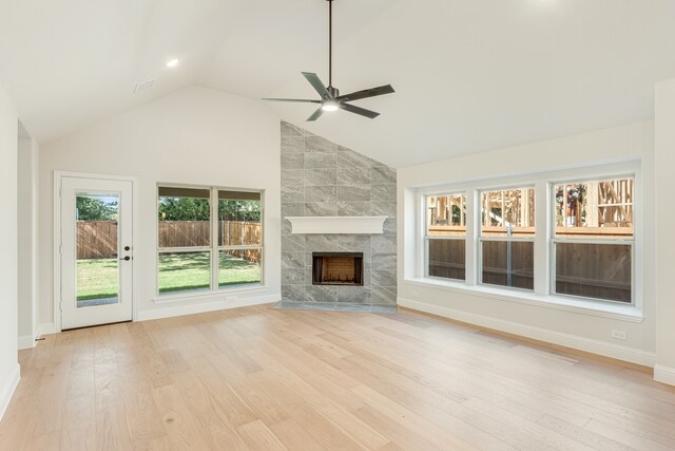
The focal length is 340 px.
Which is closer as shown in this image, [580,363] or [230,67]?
[580,363]

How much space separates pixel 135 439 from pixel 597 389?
3671mm

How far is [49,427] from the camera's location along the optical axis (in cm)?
241

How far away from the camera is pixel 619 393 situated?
2.88 meters

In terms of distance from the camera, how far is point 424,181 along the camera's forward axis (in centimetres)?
562

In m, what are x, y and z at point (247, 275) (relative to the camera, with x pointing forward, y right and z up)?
(6.32, -1.68, -0.92)

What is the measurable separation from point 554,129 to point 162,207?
557 cm

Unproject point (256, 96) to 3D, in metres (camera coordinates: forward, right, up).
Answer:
(6.08, -1.44, 2.30)

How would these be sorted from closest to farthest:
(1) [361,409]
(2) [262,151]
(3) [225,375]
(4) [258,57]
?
1. (1) [361,409]
2. (3) [225,375]
3. (4) [258,57]
4. (2) [262,151]

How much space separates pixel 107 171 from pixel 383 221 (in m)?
4.34

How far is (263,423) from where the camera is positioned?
247 cm

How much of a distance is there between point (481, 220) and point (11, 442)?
5.61 m

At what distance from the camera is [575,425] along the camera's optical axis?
2418 mm

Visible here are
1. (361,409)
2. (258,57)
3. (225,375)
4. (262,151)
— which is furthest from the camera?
(262,151)

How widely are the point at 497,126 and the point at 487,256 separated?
203 centimetres

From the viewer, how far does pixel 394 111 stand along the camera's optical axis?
467cm

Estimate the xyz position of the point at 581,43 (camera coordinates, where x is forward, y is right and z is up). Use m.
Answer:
(2.88, 2.07, 1.54)

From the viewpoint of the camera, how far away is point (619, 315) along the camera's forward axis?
356cm

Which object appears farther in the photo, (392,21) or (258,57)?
(258,57)

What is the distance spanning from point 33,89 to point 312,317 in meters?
4.19

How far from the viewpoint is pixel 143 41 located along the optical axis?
9.40ft

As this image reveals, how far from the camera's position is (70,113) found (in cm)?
371

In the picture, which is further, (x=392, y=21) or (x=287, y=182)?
(x=287, y=182)
